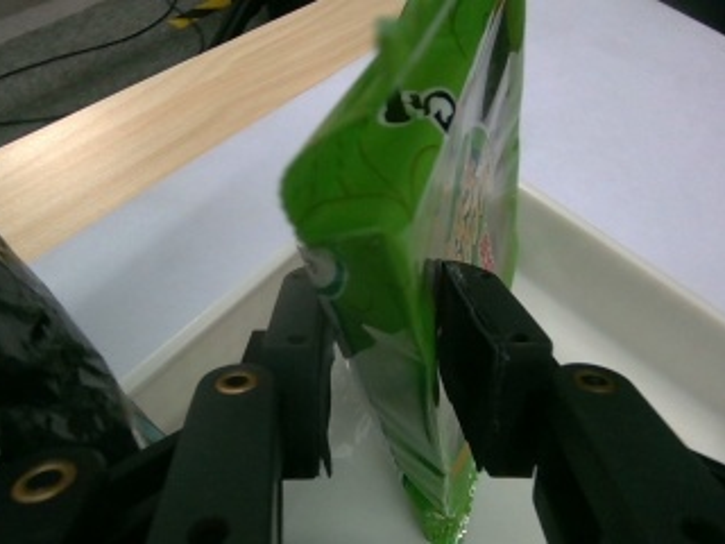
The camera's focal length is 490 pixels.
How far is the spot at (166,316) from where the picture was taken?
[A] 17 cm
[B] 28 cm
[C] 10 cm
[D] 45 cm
[A]
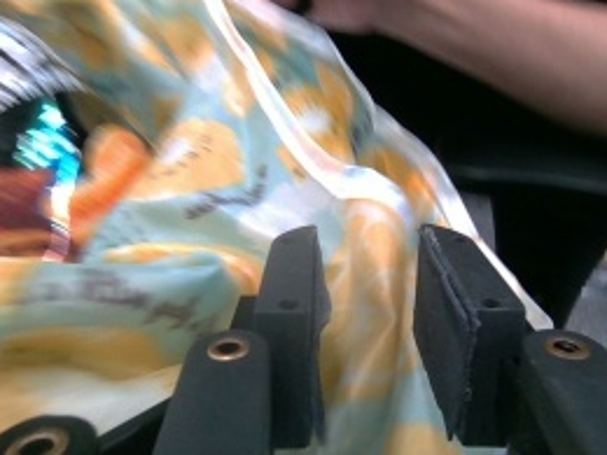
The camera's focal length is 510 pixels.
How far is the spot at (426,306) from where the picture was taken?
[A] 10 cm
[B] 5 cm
[A]
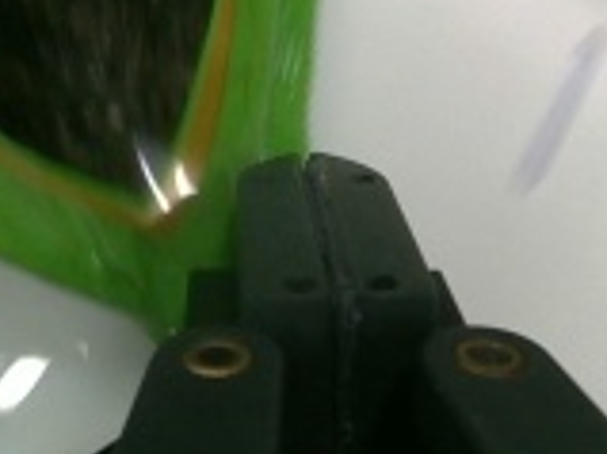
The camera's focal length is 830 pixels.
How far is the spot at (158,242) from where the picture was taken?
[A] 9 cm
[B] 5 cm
[A]
